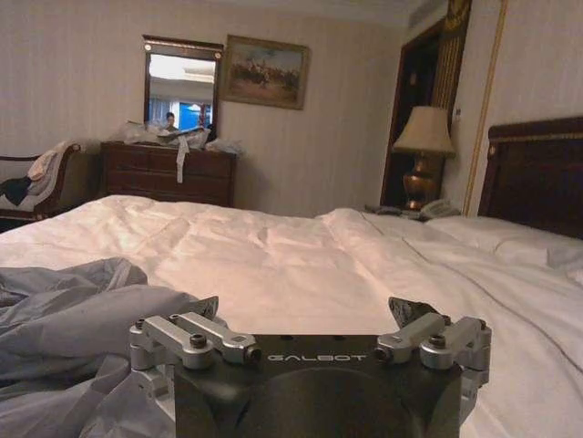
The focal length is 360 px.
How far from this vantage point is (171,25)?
3.437 meters

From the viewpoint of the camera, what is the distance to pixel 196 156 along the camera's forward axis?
10.500 feet

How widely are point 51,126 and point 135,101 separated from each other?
857 mm

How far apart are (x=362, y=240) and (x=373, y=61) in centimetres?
312.1

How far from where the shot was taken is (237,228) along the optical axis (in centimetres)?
135.9

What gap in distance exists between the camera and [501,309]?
0.653m

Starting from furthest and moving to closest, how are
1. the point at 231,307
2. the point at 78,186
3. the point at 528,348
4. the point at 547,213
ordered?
the point at 78,186
the point at 547,213
the point at 231,307
the point at 528,348

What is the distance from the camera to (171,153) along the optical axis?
3.177 metres

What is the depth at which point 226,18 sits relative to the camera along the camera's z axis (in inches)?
136.97

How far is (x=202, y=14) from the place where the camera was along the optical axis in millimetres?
3447

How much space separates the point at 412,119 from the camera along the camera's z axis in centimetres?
254.1

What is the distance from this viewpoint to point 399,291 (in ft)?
2.515

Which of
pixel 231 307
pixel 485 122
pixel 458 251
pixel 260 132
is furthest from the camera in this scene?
pixel 260 132

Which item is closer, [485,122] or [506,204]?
[506,204]

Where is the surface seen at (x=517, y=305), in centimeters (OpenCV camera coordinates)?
(45.3, 16.4, 69.5)

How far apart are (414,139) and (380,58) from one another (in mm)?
1670

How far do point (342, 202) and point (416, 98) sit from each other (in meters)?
1.316

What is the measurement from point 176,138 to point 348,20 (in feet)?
6.930

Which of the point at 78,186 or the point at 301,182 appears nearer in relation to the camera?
the point at 78,186

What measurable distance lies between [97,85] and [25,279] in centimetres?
356.1

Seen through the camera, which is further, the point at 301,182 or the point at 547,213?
the point at 301,182

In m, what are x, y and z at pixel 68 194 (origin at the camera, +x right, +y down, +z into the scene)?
(-1.887, -0.231, 3.051)

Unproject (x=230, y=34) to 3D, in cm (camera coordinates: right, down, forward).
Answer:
(-56.1, -185.7, 351.1)
